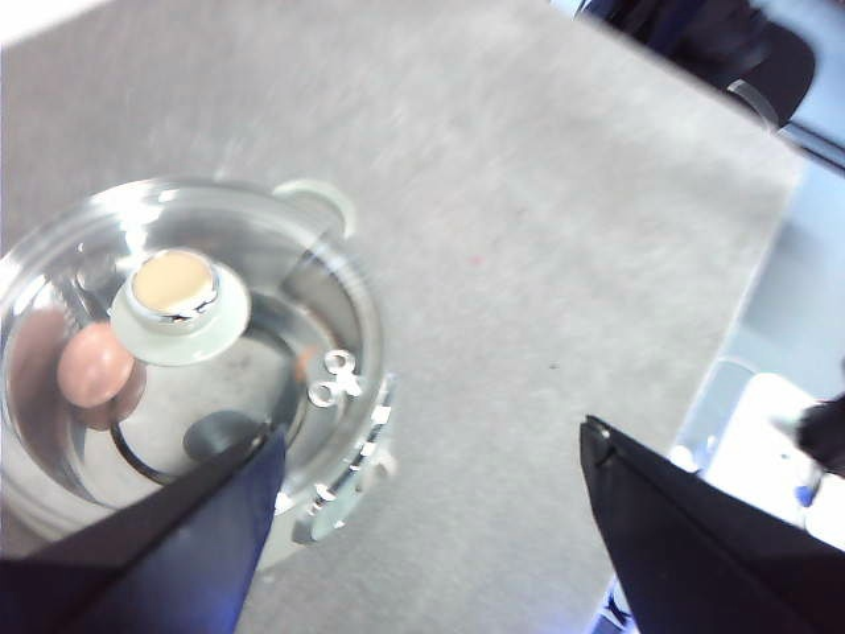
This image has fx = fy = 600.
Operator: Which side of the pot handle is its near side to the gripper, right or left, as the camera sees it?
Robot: right
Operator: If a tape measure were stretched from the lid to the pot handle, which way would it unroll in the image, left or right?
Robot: right
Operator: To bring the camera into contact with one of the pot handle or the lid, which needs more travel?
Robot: the pot handle
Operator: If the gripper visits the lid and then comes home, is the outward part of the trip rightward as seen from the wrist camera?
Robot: no
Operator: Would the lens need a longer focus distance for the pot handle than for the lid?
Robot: yes
